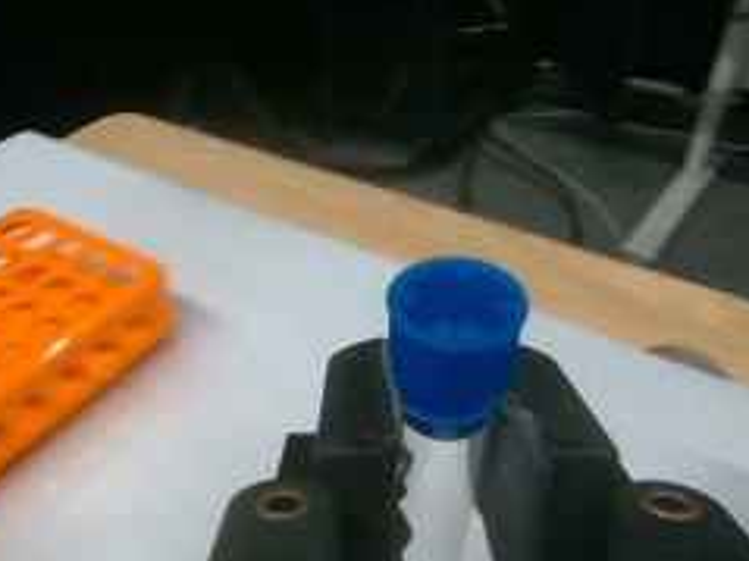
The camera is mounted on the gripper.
Let's figure out how wide the blue cap at column 459, row 305 is. Give it in cm. Answer: The blue cap at column 459, row 305: about 1.3 cm.
What would a ruler say the blue cap at column 459, row 305 is, lengthwise? Give it in cm. Answer: Around 1.9 cm, longest side.
camera to the blue cap at column 459, row 305 distance pls
Give it in cm. Answer: It's 7.4 cm away.
